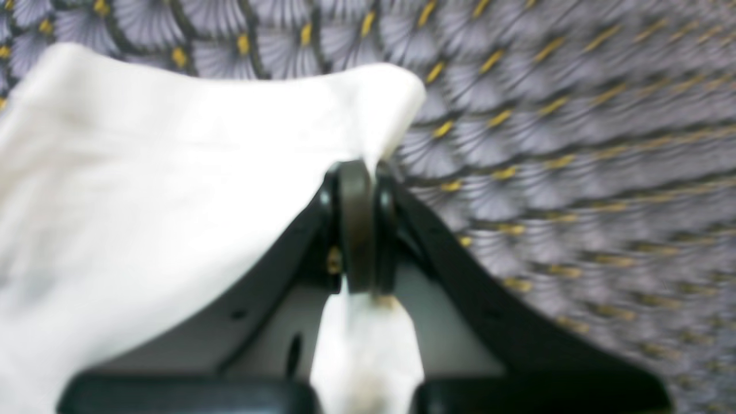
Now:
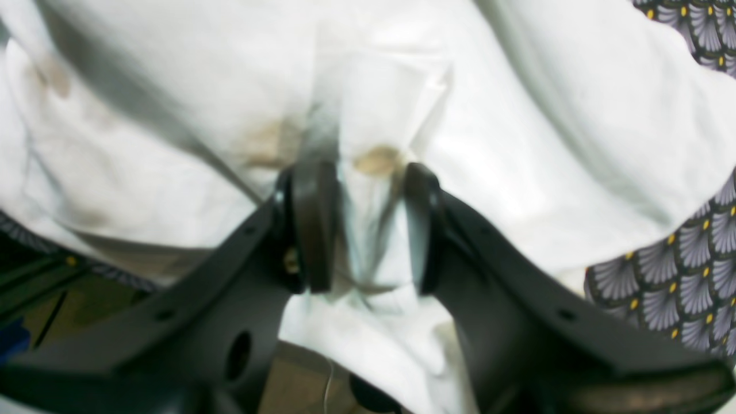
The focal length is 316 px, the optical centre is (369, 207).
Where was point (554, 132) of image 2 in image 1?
out of view
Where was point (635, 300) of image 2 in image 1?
out of view
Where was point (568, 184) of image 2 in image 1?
out of view
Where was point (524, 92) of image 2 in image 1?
out of view
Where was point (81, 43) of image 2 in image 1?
out of view
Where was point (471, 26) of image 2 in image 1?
out of view
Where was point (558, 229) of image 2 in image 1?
out of view
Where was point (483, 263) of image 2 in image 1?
on the gripper
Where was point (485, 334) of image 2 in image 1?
on the gripper
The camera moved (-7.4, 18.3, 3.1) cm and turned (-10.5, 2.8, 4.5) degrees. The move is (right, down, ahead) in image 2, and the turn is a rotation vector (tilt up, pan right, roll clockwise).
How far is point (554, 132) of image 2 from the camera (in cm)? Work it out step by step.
Match in image 1: out of view, so can't triangulate
Estimated depth ~ 15.1 cm
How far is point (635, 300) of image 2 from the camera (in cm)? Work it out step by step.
Match in image 1: out of view, so can't triangulate
Estimated depth ~ 17.1 cm
